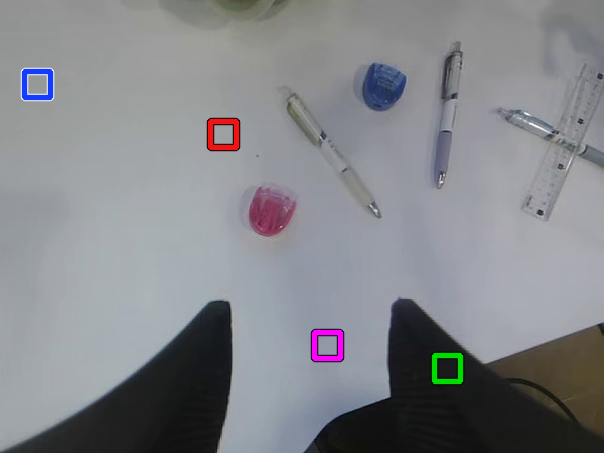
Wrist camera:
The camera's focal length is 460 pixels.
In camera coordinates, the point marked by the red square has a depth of 0.418 m.
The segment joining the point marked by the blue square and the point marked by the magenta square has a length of 0.336 m.
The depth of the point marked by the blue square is 0.400 m.
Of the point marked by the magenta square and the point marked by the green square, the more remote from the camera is the point marked by the magenta square.
